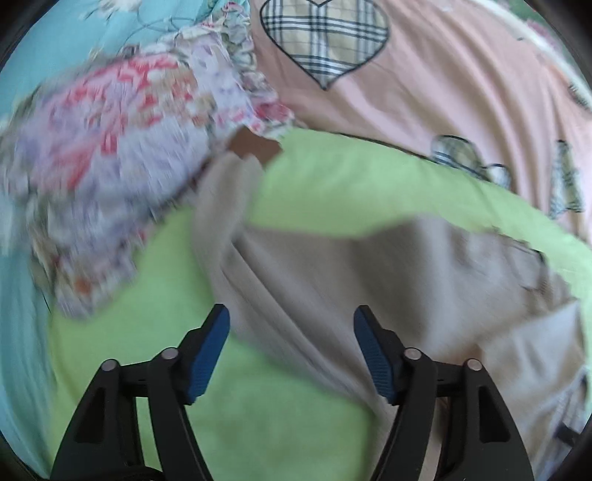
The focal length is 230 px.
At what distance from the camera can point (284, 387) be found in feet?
0.494

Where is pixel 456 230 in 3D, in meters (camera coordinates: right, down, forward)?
(0.186, -0.022, 0.209)

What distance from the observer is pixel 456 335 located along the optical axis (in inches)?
6.76

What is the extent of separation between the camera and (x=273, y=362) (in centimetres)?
16.2

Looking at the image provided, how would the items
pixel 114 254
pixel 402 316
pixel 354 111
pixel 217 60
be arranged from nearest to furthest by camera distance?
pixel 402 316
pixel 114 254
pixel 217 60
pixel 354 111

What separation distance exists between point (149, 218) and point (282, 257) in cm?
16.3

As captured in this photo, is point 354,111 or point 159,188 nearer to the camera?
point 159,188

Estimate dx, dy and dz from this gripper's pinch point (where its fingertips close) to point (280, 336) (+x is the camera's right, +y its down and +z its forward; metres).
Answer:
(-0.008, 0.029, 0.029)

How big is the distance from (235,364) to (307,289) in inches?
3.43

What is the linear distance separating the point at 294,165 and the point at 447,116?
267 mm

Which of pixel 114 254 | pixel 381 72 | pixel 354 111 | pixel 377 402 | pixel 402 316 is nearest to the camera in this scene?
pixel 377 402

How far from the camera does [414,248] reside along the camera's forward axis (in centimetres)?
15.7

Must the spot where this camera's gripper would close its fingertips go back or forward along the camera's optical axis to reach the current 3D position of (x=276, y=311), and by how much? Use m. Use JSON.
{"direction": "forward", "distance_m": 0.041}

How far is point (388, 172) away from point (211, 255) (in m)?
0.267

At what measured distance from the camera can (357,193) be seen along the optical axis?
272mm

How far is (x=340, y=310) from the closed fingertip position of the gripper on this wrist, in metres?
0.067

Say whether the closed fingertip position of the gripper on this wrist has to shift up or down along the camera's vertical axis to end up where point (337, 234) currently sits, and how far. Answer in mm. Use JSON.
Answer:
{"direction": "up", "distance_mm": 51}

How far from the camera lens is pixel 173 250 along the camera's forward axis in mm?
216

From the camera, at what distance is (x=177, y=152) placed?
213mm

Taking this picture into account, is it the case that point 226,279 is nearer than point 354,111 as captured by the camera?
Yes

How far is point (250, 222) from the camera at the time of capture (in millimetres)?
246

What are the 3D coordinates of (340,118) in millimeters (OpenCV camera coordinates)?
(79, -212, 322)

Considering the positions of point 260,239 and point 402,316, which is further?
point 260,239

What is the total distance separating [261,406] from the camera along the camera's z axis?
140mm

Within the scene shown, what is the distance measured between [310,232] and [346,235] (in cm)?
3.8

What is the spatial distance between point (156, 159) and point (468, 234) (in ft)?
1.208

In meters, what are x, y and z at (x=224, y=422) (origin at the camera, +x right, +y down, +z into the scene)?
(-0.049, 0.127, 0.128)
